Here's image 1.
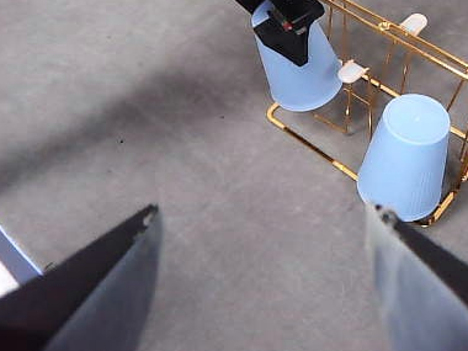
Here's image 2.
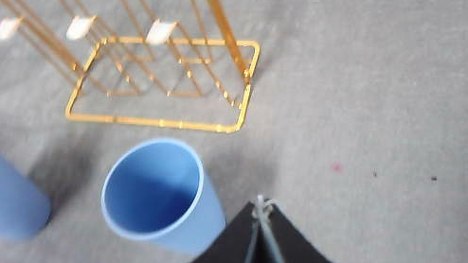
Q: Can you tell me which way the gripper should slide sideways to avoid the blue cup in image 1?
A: left
